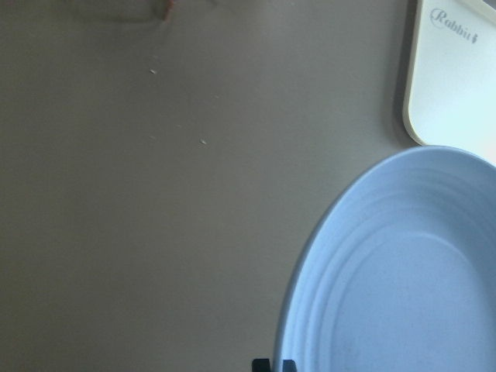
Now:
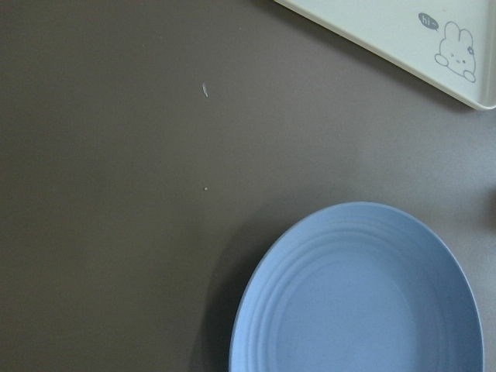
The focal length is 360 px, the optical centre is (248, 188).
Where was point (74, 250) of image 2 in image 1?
out of view
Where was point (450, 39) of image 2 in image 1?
out of view
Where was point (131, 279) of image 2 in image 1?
out of view
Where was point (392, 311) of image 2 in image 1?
out of view
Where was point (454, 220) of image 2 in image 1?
out of view
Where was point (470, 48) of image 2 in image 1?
out of view
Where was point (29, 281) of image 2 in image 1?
out of view
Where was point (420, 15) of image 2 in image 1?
out of view
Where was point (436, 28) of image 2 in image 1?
out of view
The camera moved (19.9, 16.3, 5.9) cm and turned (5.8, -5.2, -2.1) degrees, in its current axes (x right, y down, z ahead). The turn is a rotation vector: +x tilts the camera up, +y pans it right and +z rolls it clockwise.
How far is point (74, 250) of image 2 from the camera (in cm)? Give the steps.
In image 1: out of view, so can't triangulate
Estimated depth ≈ 23.6 cm
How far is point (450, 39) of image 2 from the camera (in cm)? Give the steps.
In image 1: out of view, so can't triangulate
Estimated depth ≈ 39.6 cm
